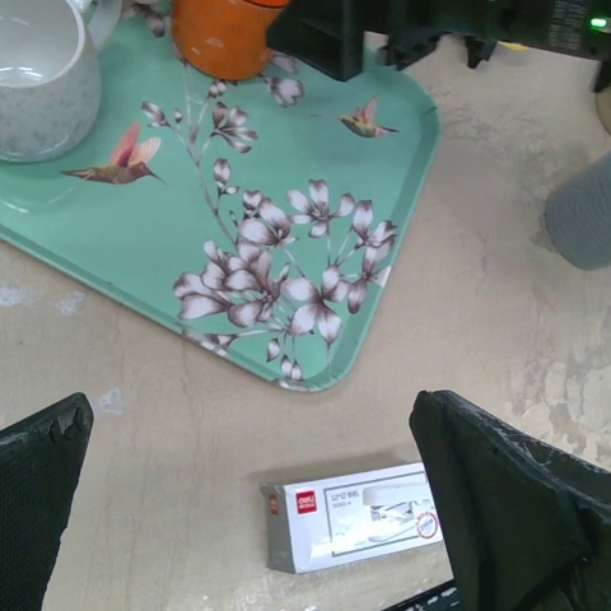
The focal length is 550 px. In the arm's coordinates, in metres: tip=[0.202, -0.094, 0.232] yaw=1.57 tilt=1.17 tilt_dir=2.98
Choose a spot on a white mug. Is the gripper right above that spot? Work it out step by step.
White mug: pixel (5, 50)
Where the gripper would land: (155, 448)
Gap right in the image ≈ -0.113 m
Gap up in the image ≈ 0.225 m
Image right, in the arm's axes = (cos(yaw), sin(yaw)) = (cos(1.57), sin(1.57)) = (0.001, 1.000)
Image up, in the arm's axes = (-sin(yaw), cos(yaw)) = (-1.000, 0.001)
Move = gap right × image right + gap up × image up = -0.113 × (0.001, 1.000) + 0.225 × (-1.000, 0.001) = (-0.225, -0.113) m
New position = tip + move = (0.202, -0.094) + (-0.225, -0.113) = (-0.023, -0.207) m
Length of the move = √((-0.225)² + (-0.113)²) = 0.252 m
Lined up (within 0.02 m)? 0.252 ≥ 0.02, so no
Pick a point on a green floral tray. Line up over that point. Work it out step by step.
Green floral tray: pixel (223, 210)
Where the gripper would land: (155, 448)
Gap right in the image ≈ 0.035 m
Gap up in the image ≈ 0.169 m
Image right, in the arm's axes = (cos(yaw), sin(yaw)) = (cos(1.57), sin(1.57)) = (0.001, 1.000)
Image up, in the arm's axes = (-sin(yaw), cos(yaw)) = (-1.000, 0.001)
Move = gap right × image right + gap up × image up = 0.035 × (0.001, 1.000) + 0.169 × (-1.000, 0.001) = (-0.169, 0.035) m
New position = tip + move = (0.202, -0.094) + (-0.169, 0.035) = (0.033, -0.059) m
Length of the move = √((-0.169)² + 0.035²) = 0.173 m
Lined up before the move (within 0.02 m)? 0.173 ≥ 0.02, so no
